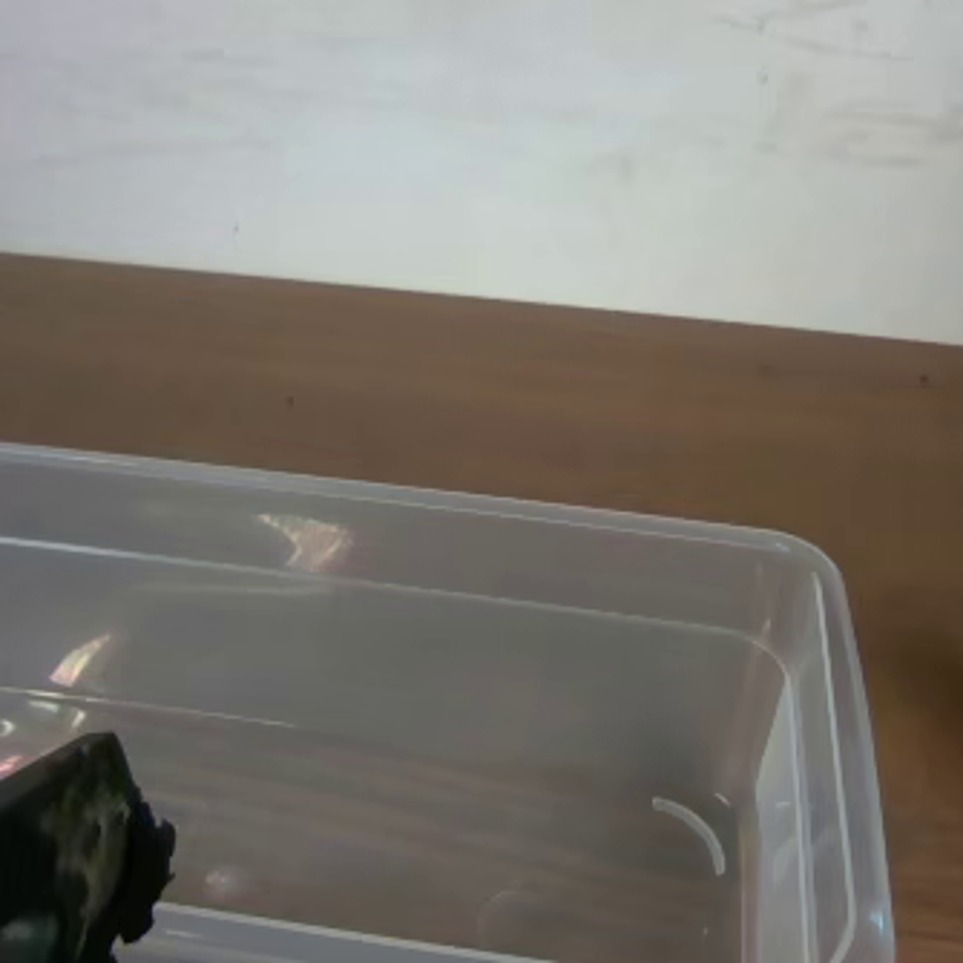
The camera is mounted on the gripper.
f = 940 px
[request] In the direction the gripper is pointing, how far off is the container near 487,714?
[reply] 166 mm.
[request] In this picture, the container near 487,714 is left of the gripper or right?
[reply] Left.
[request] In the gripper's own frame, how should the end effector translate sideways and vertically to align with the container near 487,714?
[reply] 32 mm to the left; 134 mm down.
